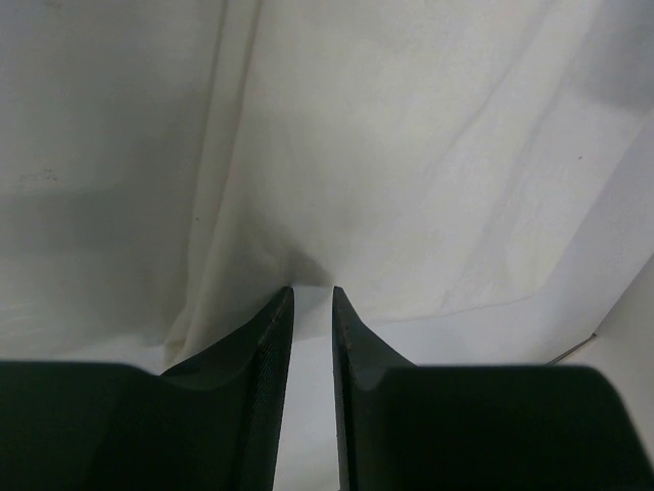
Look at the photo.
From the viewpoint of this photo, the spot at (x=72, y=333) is 11.3 centimeters away.
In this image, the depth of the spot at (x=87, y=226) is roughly 10.0 centimeters.
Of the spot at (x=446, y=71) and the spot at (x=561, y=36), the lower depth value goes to the spot at (x=446, y=71).
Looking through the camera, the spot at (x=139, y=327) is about 12.5 centimeters away.
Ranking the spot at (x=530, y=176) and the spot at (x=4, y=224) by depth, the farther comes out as the spot at (x=530, y=176).
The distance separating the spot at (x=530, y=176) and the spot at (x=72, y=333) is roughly 21.9 centimeters.
